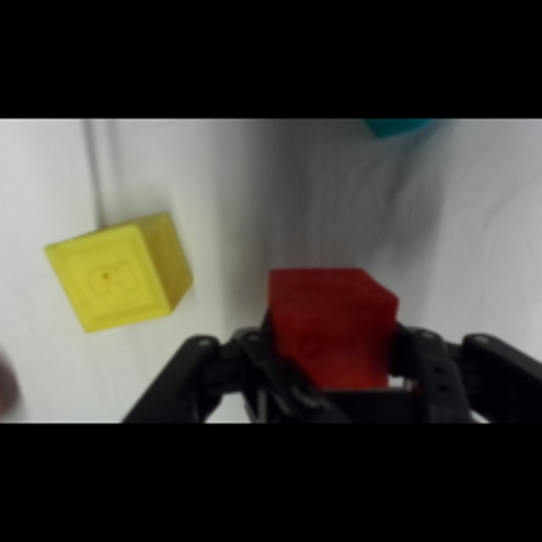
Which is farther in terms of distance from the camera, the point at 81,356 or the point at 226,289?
the point at 81,356

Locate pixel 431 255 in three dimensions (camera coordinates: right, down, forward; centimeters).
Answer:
(11.6, -1.4, 21.2)

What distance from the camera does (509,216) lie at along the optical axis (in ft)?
0.66

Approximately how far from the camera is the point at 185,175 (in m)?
0.20

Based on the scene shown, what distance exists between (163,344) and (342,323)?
6.61 inches

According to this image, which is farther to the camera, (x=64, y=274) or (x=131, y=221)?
(x=131, y=221)

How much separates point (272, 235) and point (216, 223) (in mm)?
40

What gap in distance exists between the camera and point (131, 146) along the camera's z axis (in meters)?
0.19

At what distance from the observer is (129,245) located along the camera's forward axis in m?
0.16

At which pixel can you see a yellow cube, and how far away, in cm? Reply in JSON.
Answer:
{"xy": [119, 272], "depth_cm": 16.7}

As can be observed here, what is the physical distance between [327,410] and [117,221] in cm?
19.6

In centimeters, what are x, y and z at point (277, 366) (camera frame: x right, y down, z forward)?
(0.2, 2.9, 9.2)

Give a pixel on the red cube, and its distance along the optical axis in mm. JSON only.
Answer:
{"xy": [330, 327], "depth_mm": 125}

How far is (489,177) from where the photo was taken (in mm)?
194

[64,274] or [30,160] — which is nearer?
[64,274]

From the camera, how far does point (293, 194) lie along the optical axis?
199 millimetres

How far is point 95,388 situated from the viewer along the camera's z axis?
0.25 metres

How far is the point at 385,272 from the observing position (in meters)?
0.22

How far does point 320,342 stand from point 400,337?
3.4cm
